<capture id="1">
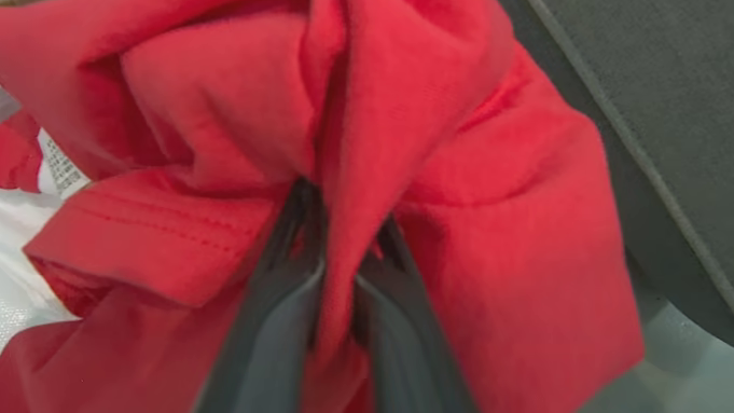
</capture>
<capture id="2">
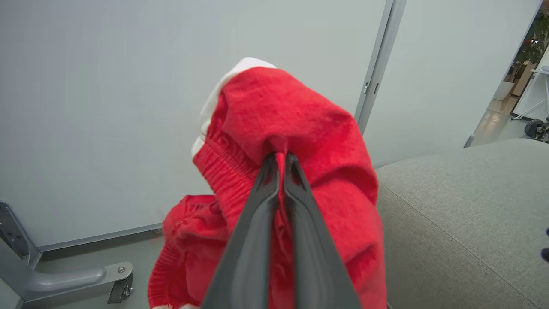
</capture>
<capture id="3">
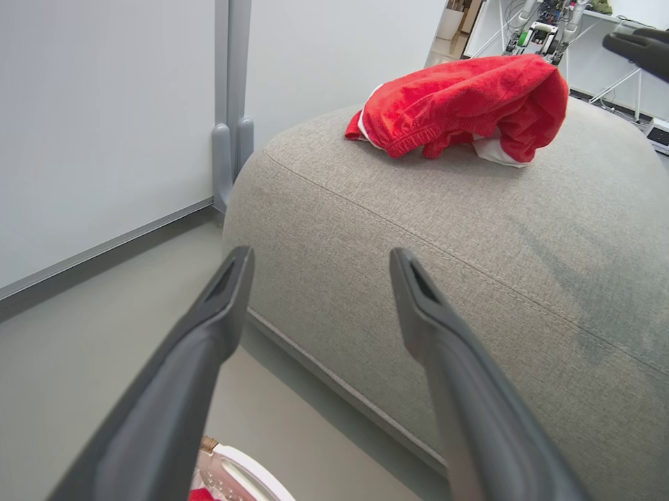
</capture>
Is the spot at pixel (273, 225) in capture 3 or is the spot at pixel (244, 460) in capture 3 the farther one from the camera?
The spot at pixel (273, 225) in capture 3
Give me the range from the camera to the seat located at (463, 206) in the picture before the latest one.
40.3 centimeters
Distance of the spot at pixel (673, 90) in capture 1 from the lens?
30.2 centimeters
